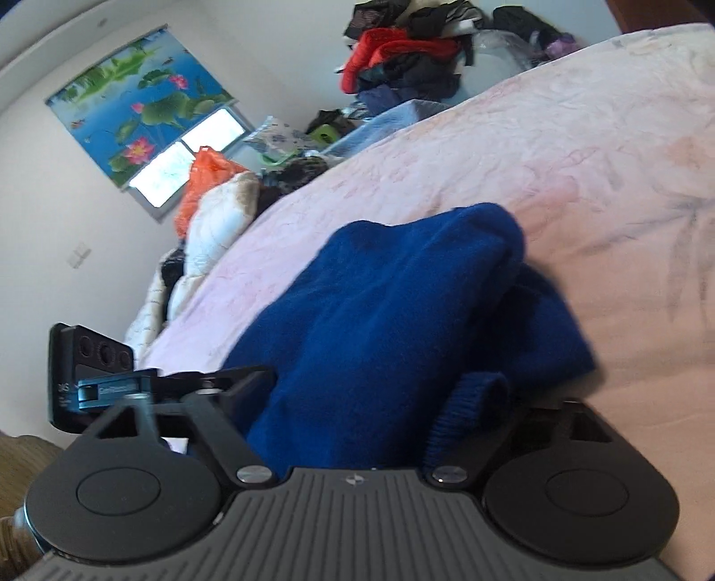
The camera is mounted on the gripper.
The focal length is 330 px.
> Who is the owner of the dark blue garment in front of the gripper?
The photo does not show who owns the garment.
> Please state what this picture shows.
The picture shows a dark blue piece of clothing lying on a pale pinkish surface in front of a black gripper, with heaped fabrics in the background.
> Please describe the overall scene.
The tilted view shows a room with white walls and a broad, pale pinkish surface on which a dark blue garment lies near a black gripper. Piles of clothes and other items, including something in bright orange plastic, are visible in the background. A colourful picture of pink flowers and green leaves on a blue background is on the wall above a bright window.
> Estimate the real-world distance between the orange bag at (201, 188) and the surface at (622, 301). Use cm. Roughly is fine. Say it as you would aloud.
one hundred thirty centimetres
